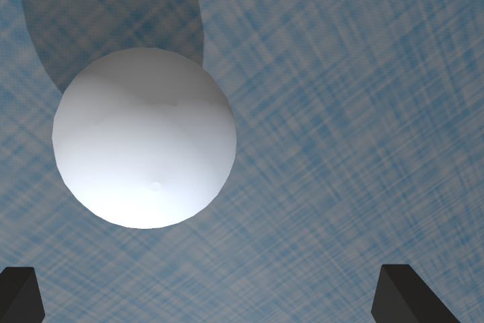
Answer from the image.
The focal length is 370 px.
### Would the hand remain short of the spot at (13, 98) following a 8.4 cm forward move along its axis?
No.

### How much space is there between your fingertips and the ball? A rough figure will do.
5 cm.

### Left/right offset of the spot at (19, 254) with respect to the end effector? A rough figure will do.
Left 10 cm.

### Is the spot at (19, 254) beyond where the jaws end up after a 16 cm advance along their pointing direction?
No.

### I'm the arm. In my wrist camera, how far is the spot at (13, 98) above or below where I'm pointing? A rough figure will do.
Up 4 cm.

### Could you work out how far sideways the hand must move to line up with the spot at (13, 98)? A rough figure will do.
Left 8 cm.

